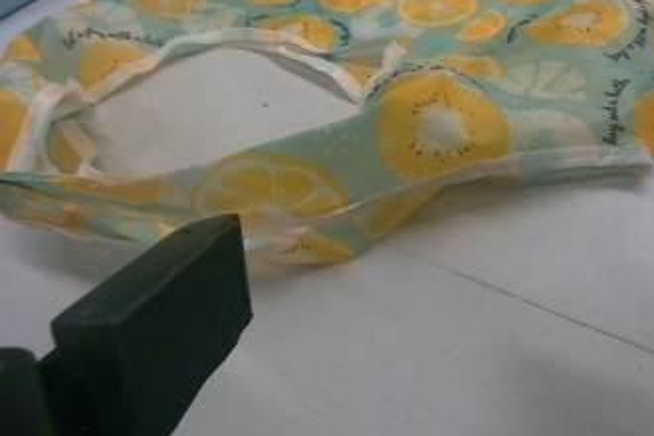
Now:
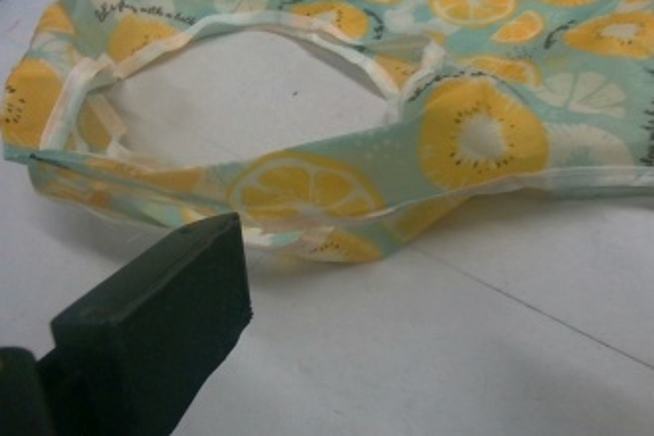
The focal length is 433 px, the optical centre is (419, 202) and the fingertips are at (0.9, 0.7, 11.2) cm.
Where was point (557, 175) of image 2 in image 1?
[521, 159]
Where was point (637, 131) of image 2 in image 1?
[597, 112]
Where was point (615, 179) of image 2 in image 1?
[579, 160]
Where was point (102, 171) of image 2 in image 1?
[65, 188]
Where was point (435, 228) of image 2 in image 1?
[407, 223]
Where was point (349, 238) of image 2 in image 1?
[321, 238]
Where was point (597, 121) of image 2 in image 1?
[557, 106]
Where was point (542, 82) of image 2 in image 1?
[505, 74]
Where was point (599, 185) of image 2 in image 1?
[564, 167]
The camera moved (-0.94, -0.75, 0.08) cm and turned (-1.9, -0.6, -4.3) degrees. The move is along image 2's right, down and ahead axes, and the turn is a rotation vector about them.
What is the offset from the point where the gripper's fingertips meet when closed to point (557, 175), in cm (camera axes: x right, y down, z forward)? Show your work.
Same point in image 1: (521, 159)
Lens distortion: small
With the camera's turn undone = (521, 159) rotated by (1.9, 0.6, 4.3) degrees = (530, 152)
Shift in x = 530 - 557 = -27 px
Pixels from centre = 530 - 419 = 111 px
Depth = (focal length * move right - pixels from centre * move ahead) / shift = (433 * (-0.94) - 111 * 0.08) / (-27) = (-407.02 - 8.88) / (-27) = -415.9 / (-27) = 15.4 cm
Right of the camera = (x - centre x) * depth / focal length = (557 - 419) * 15.4 / 433 = 4.9 cm
Down from the camera = (y - centre y) * depth / focal length = (175 - 202) * 15.4 / 433 = -1.0 cm
From the fingertips = (right, down, depth) - fingertips = (4.9, -1.0, 15.4) - (0.9, 0.7, 11.2) = (4.0, -1.7, 4.2) cm
If I closed now, would that point be between the fingertips? no
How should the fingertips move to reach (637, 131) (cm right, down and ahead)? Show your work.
Same point in image 1: (597, 112)
Lens distortion: small
With the camera's turn undone = (597, 112) rotated by (1.9, 0.6, 4.3) degrees = (610, 110)
Shift in x = 610 - 637 = -27 px
Pixels from centre = 610 - 419 = 191 px
Depth = (focal length * move right - pixels from centre * move ahead) / shift = (433 * (-0.94) - 191 * 0.08) / (-27) = (-407.02 - 15.28) / (-27) = -422.3 / (-27) = 15.6 cm
Right of the camera = (x - centre x) * depth / focal length = (637 - 419) * 15.6 / 433 = 7.9 cm
Down from the camera = (y - centre y) * depth / focal length = (131 - 202) * 15.6 / 433 = -2.6 cm
From the fingertips = (right, down, depth) - fingertips = (7.9, -2.6, 15.6) - (0.9, 0.7, 11.2) = (7.0, -3.3, 4.4) cm
If I closed now, would that point be between the fingertips? no
